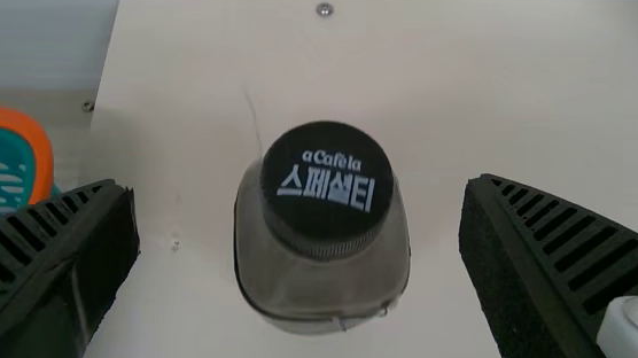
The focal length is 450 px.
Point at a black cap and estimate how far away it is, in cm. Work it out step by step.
Position in the image: (325, 172)
Opposite edges: (327, 122), (327, 258)
Apparent size = 258 − 122 = 136 px
Physical size ≈ 4.0 cm
Distance from the camera = focal length × physical size ÷ apparent size = 450 × 4.0 ÷ 136 = 13.2 cm
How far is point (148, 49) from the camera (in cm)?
34.2
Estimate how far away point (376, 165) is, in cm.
12.9
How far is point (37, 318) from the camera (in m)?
0.07
